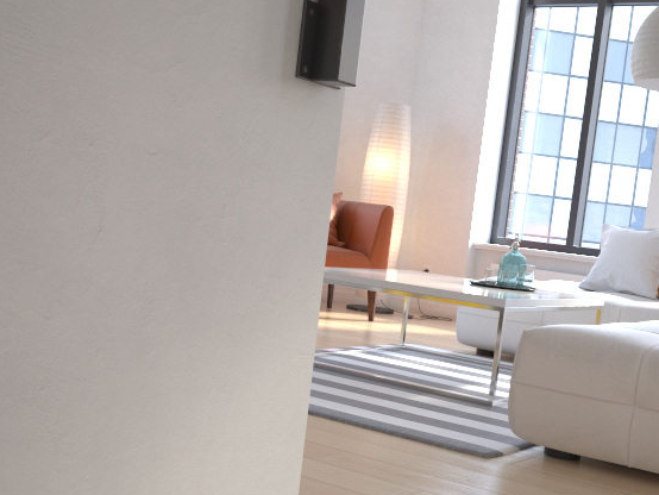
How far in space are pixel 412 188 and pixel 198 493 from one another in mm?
6832

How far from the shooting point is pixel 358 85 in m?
8.24

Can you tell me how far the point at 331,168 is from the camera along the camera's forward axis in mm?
1737

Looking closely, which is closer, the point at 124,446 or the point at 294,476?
the point at 124,446

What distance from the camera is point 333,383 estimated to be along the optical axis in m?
4.31

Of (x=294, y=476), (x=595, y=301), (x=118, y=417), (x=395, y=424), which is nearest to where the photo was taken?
(x=118, y=417)

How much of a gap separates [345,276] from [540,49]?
13.9ft

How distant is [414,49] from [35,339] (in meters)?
7.28

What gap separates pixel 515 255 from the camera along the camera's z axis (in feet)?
16.6

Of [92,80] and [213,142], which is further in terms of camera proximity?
[213,142]

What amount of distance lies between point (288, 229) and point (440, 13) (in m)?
6.84

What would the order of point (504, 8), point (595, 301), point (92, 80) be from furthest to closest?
point (504, 8)
point (595, 301)
point (92, 80)

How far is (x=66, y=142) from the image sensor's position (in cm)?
128

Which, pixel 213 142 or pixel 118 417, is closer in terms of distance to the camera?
pixel 118 417

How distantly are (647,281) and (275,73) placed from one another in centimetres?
477

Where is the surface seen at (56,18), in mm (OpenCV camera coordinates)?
(-321, -268, 1249)

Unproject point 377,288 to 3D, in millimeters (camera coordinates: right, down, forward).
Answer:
(207, 177, 4535)

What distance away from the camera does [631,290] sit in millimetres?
5998

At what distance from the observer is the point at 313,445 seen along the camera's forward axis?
319 centimetres

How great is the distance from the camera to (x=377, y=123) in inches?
309

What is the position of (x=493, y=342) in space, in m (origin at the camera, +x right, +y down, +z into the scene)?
(0.90, 0.52, 5.83)

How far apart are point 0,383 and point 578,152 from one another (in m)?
7.05

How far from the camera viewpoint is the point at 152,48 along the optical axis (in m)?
1.38
